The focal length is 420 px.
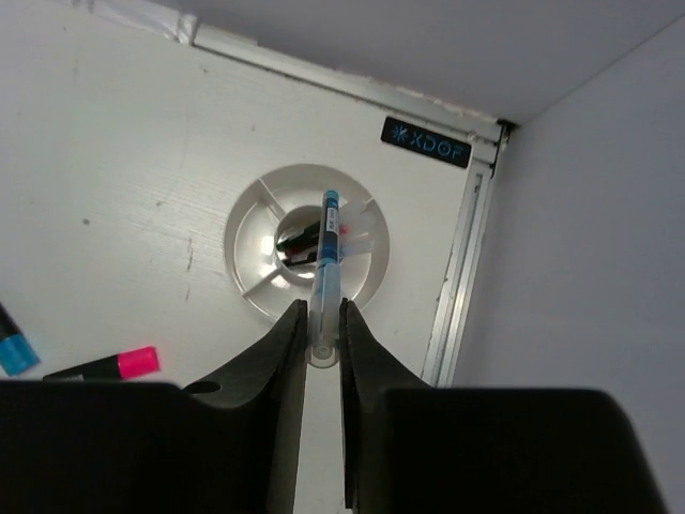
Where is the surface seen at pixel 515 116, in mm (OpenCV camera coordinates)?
(208, -178, 503)

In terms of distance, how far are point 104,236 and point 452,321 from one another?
39.5 centimetres

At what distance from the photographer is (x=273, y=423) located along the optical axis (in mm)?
70

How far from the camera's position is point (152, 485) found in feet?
0.111

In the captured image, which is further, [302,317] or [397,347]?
[397,347]

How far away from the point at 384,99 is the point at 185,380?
0.387 meters

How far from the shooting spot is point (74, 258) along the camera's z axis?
1.392ft

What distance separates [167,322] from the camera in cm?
43.4

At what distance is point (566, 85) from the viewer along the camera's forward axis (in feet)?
1.397

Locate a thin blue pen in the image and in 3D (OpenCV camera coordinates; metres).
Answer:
(324, 262), at (-0.007, 0.000, 0.171)

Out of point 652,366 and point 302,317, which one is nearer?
point 302,317

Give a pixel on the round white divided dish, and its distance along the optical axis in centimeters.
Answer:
(252, 214), 39.7 centimeters

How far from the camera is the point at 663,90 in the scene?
1.039 ft

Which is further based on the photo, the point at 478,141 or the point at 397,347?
the point at 478,141

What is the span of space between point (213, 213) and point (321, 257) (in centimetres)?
30.7

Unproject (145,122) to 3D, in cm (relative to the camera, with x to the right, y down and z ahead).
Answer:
(-21.2, -15.0, 44.5)

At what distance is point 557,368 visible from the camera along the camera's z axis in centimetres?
35.2

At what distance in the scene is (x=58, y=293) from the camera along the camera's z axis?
41.9cm

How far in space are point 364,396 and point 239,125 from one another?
1.460 ft
